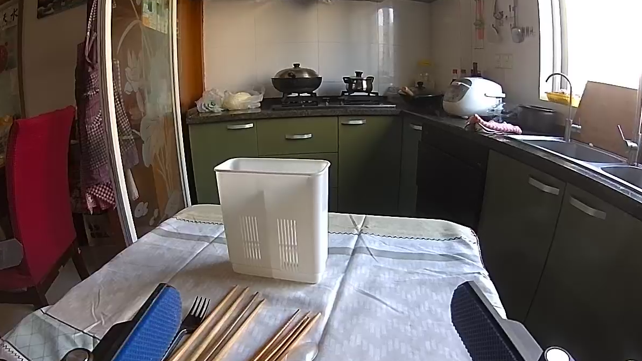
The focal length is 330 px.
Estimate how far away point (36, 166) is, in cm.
83.2
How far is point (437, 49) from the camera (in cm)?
218.2
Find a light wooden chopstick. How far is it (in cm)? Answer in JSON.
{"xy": [238, 326], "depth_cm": 36.1}
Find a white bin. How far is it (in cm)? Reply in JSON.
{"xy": [274, 199], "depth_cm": 40.5}
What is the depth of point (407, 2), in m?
2.163
